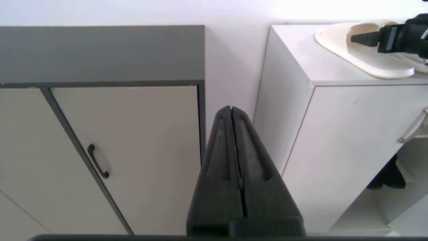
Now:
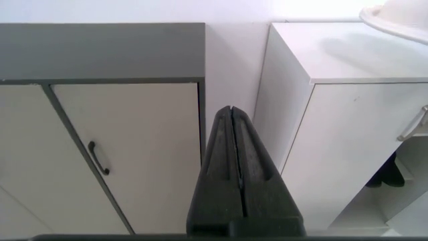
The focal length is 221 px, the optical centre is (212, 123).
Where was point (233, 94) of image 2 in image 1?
[233, 96]
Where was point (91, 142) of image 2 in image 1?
[91, 145]
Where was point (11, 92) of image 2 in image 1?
[10, 96]
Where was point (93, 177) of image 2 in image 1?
[93, 180]
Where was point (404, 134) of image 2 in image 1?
[405, 136]
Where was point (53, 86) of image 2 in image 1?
[53, 89]
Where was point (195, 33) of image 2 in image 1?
[194, 35]
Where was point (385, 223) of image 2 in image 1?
[386, 226]
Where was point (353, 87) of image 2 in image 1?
[354, 89]
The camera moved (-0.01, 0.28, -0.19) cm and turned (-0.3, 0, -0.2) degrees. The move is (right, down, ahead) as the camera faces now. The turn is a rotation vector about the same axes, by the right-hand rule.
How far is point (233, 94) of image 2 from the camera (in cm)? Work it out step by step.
Match in image 1: (233, 96)
Lens distortion: small
Corrected for the turn = (233, 96) rotated by (0.3, 0, 0.2) degrees = (233, 95)
Disparity in y = 95 - 94 = 1 px, too small to triangulate
Depth by eye ≈ 64.8 cm
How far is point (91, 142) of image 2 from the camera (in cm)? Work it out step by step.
Match in image 1: (91, 145)
Lens distortion: small
Corrected for the turn = (91, 145) rotated by (0.3, 0, 0.2) degrees = (91, 143)
Disparity in y = 143 - 142 = 1 px, too small to triangulate
Depth by eye ≈ 39.0 cm
